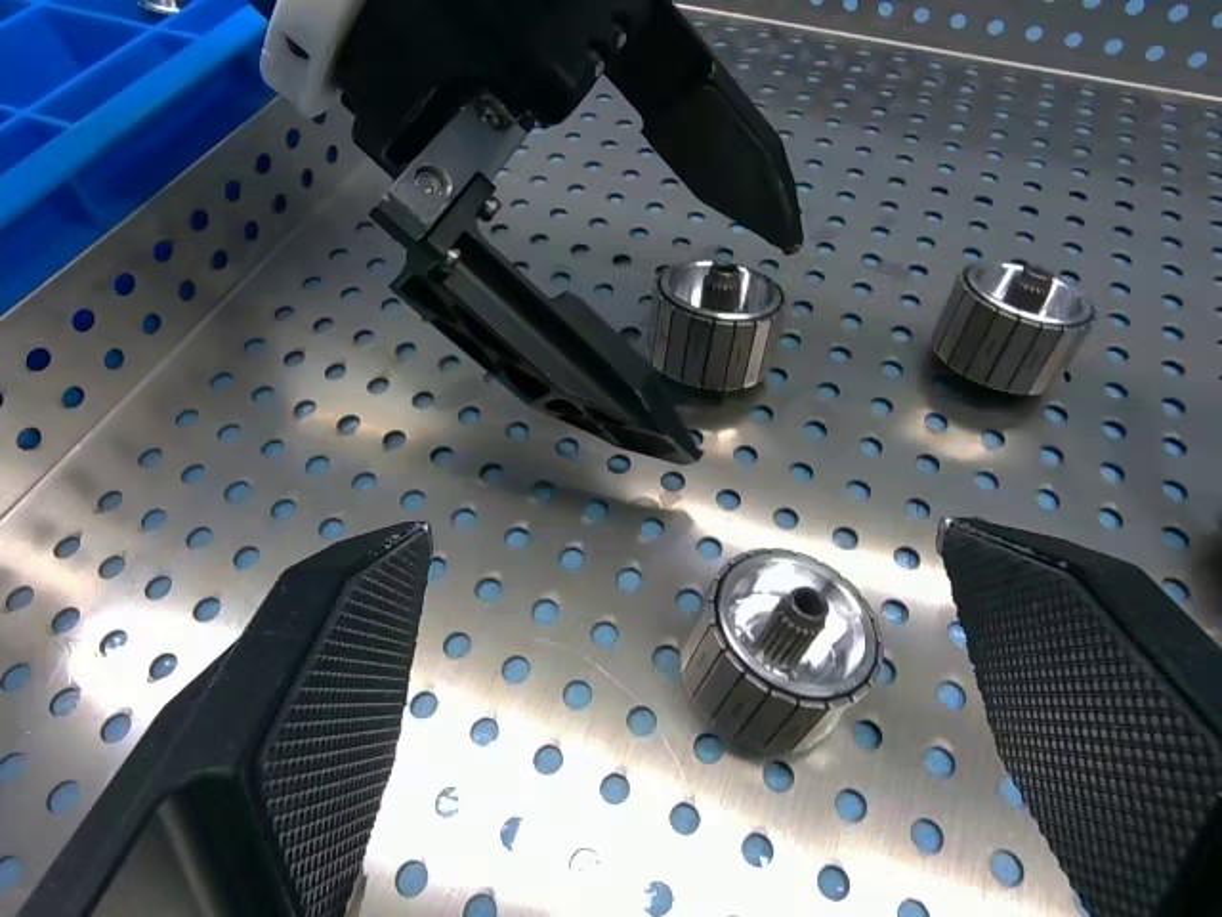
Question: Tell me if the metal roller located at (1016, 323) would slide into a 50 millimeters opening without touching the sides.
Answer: yes

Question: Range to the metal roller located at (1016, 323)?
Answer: 219 millimeters

